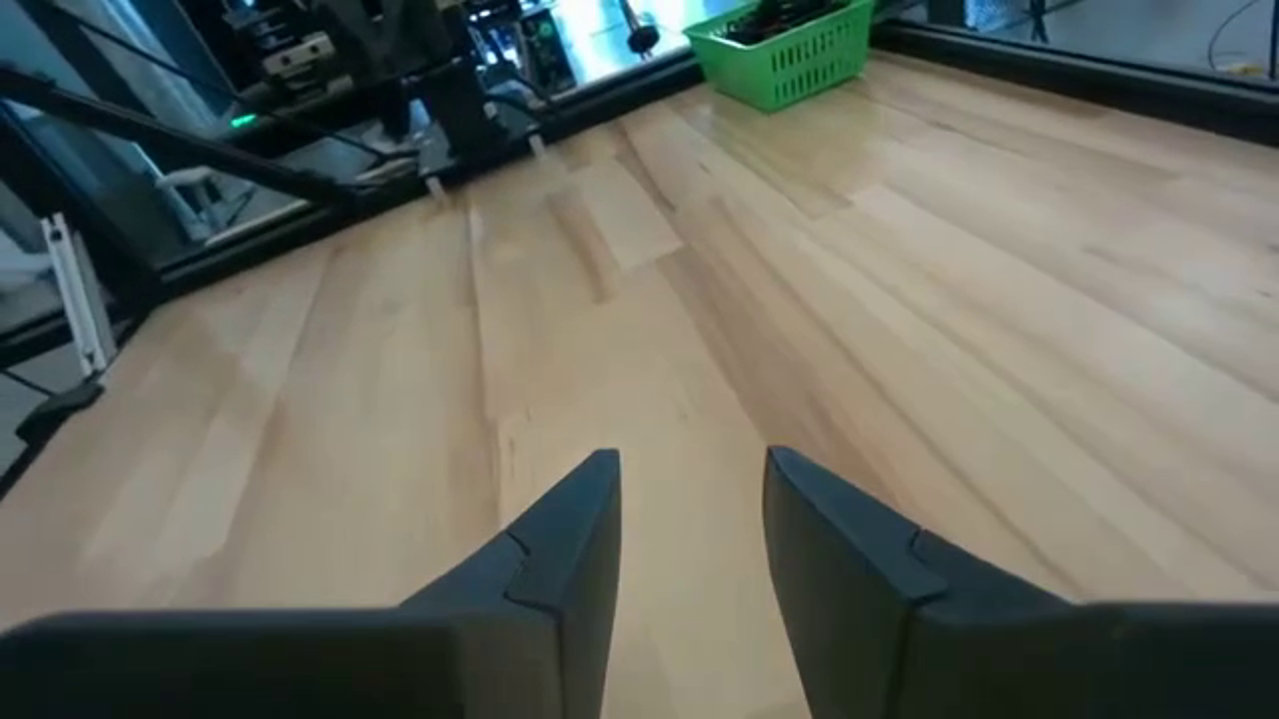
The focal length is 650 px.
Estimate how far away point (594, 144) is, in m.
0.604
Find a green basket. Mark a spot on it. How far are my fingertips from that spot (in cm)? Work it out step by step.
Where the fingertips would meet: at (697, 475), depth ~ 10.9 cm
Green basket: at (770, 72), depth ~ 50.0 cm
Forward = object depth - fingertip depth = 50.0 - 10.9 = 39.1 cm
Right of the fingertips ~ 9.5 cm
Down from the fingertips ~ -24.4 cm
Straight-line distance = sqrt(forward**2 + right**2 + down**2) = sqrt(39.1**2 + 9.5**2 + (-24.4)**2) = 47.1 cm
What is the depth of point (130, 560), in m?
0.323
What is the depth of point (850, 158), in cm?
42.1
